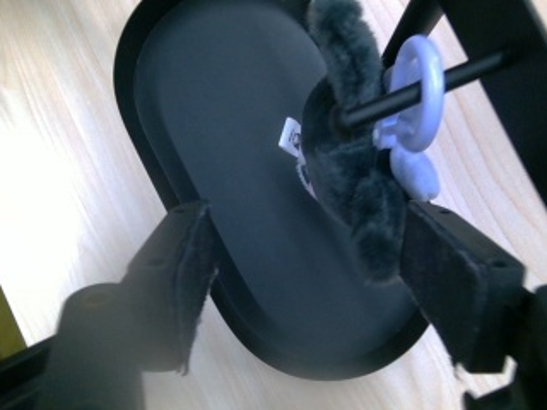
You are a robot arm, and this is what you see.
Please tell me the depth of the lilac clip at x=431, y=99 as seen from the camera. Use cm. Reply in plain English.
About 9.0 cm from the camera.
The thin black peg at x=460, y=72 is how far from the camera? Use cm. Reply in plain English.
The thin black peg at x=460, y=72 sits about 8.7 cm away.
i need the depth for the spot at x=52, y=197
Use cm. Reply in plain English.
Approximately 28.4 cm.
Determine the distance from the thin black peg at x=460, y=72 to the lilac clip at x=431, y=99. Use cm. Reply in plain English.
The distance is about 0.8 cm.
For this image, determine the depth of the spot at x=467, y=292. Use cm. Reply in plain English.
The camera is 7.1 cm from the spot at x=467, y=292.
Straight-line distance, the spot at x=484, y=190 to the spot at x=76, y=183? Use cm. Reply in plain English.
Straight line: 30.0 cm.
